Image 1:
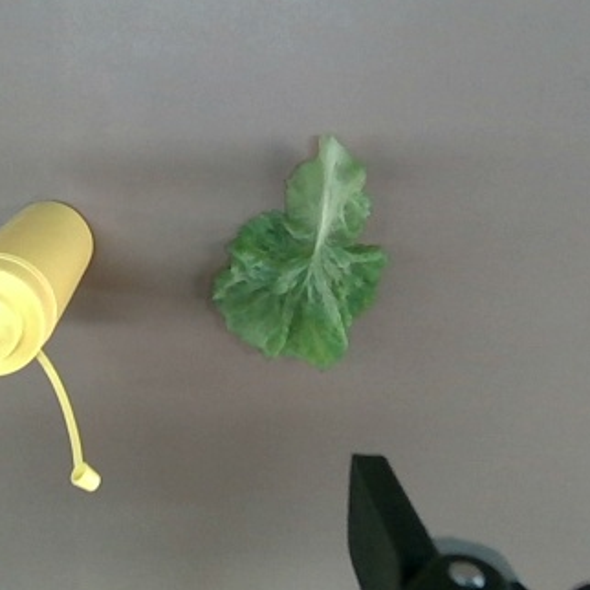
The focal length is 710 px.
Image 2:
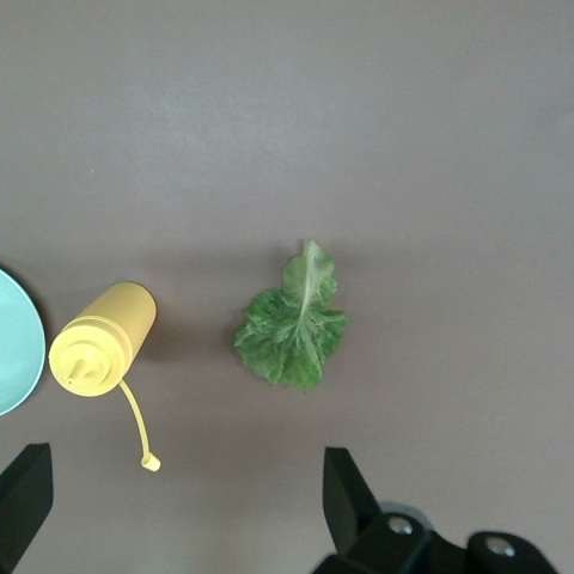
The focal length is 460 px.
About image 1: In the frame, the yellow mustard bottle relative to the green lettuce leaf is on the left.
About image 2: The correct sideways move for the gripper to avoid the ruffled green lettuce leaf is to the left.
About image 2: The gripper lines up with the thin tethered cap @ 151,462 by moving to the left.
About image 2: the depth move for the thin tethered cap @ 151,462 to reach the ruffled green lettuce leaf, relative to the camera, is farther
